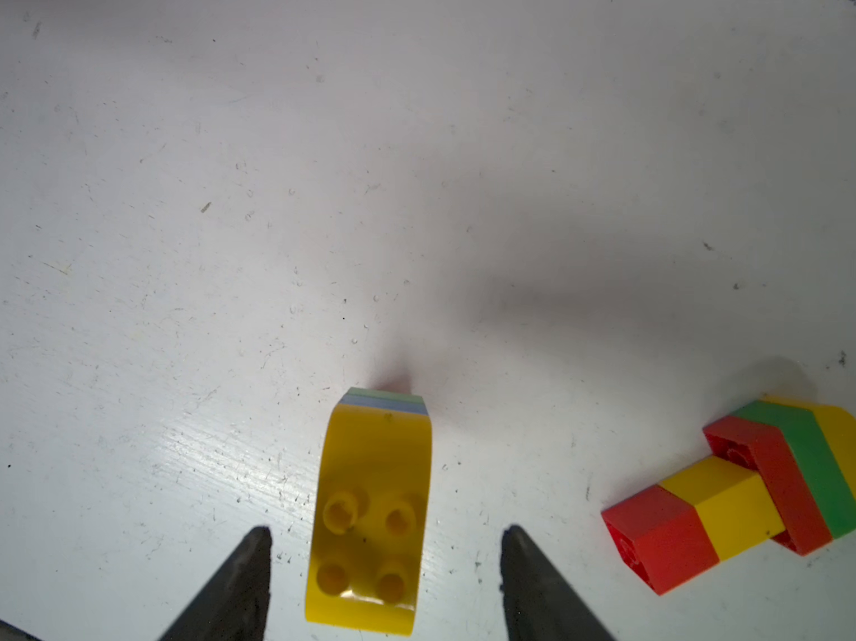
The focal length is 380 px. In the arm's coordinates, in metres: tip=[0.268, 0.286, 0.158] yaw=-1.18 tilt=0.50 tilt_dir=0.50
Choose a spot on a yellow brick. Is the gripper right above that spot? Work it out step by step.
Yellow brick: pixel (727, 493)
Going straight down, the gripper lands at: (391, 529)
Error right in the image ≈ 0.175 m
Error up in the image ≈ -0.026 m, ignoring height (the point only appears above the landing spot because of the viewpoint)
Image right, in the arm's axes = (cos(yaw), sin(yaw)) = (cos(-1.18), sin(-1.18)) = (0.381, -0.925)
Image up, in the arm's axes = (-sin(yaw), cos(yaw)) = (0.925, 0.381)
Move = error right · image right + error up · image up = 0.175 · (0.381, -0.925) + (-0.026) · (0.925, 0.381) = (0.043, -0.172) m
Goal = tip + move = (0.268, 0.286) + (0.043, -0.172) = (0.311, 0.114) m
Length of the move = √(0.043² + (-0.172)²) = 0.177 m
Lined up (within 0.02 m)? 0.177 ≥ 0.02, so no
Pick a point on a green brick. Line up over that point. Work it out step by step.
Green brick: pixel (798, 425)
Going straight down, the gripper lands at: (391, 529)
Error right in the image ≈ 0.214 m
Error up in the image ≈ 0.009 m
Image right, in the arm's axes = (cos(yaw), sin(yaw)) = (cos(-1.18), sin(-1.18)) = (0.381, -0.925)
Image up, in the arm's axes = (-sin(yaw), cos(yaw)) = (0.925, 0.381)
Move = error right · image right + error up · image up = 0.214 · (0.381, -0.925) + 0.009 · (0.925, 0.381) = (0.090, -0.195) m
Goal = tip + move = (0.268, 0.286) + (0.090, -0.195) = (0.358, 0.091) m
Length of the move = √(0.090² + (-0.195)²) = 0.215 m
Lined up to begin with (within 0.02 m)? 0.215 ≥ 0.02, so no
